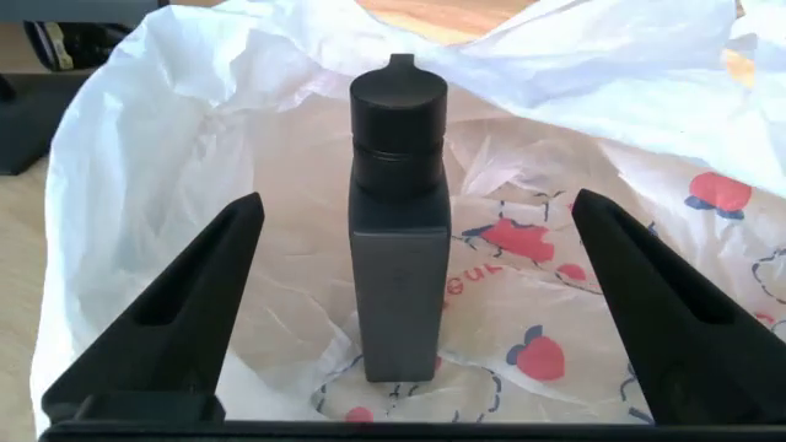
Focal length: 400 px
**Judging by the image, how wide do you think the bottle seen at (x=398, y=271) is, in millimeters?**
The bottle seen at (x=398, y=271) measures 33 mm across.

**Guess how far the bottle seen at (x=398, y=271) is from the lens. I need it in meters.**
Relative to the camera, the bottle seen at (x=398, y=271) sits at a depth of 0.14 m.

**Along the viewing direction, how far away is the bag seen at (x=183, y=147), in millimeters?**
From where the picture was taken, the bag seen at (x=183, y=147) is about 148 mm away.

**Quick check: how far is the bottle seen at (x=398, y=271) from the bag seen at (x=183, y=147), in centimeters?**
The straight-line distance between the bottle seen at (x=398, y=271) and the bag seen at (x=183, y=147) is 9 cm.

